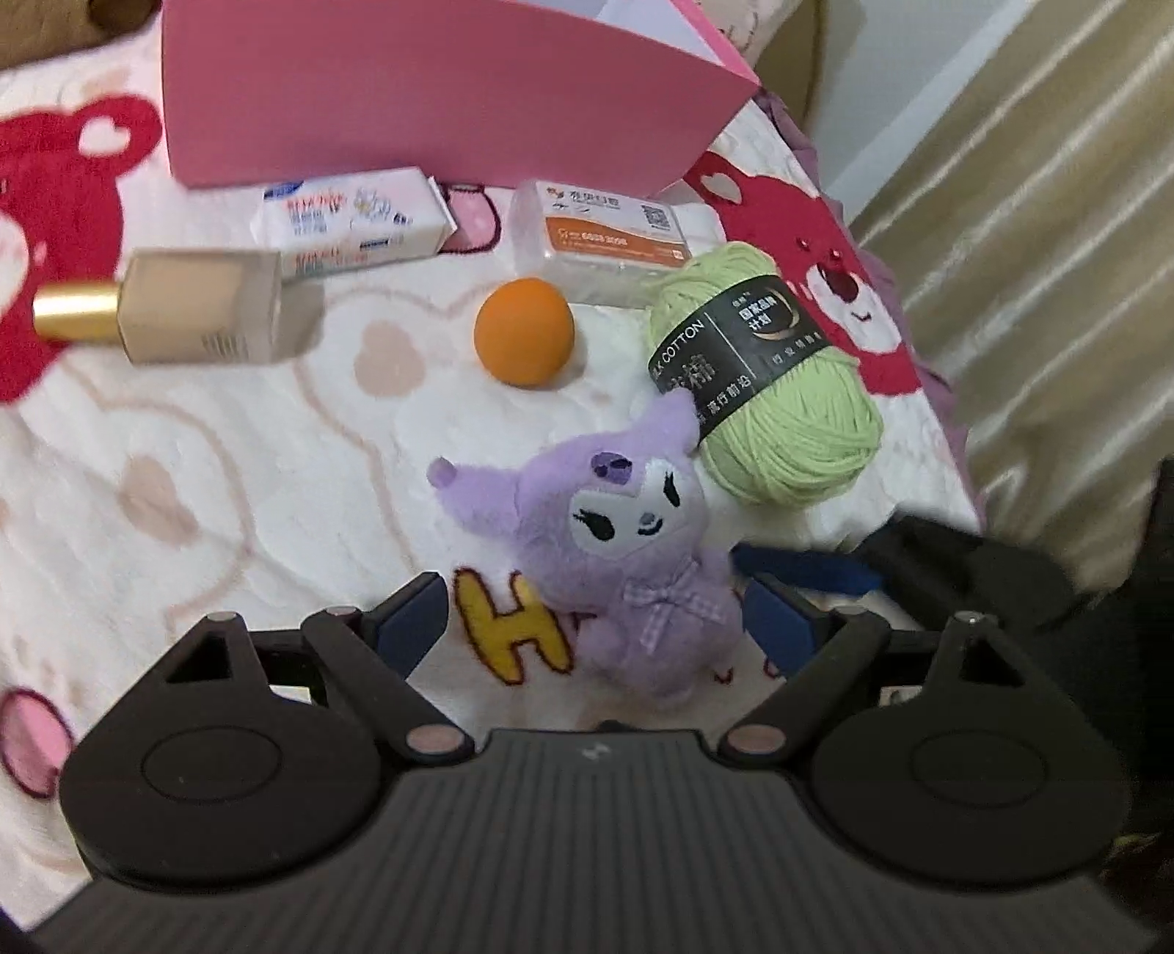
If a tool sweeps the purple plush toy rightward in the camera image, does the purple plush toy get closer to the foundation bottle at (183, 309)?
no
Sliding the purple plush toy away from the white tissue pack? Push it right or left, as the camera sees it?
right
To push the white tissue pack off the nearer of the photo's left and right edges, which side of it do I poke, left or right?
right
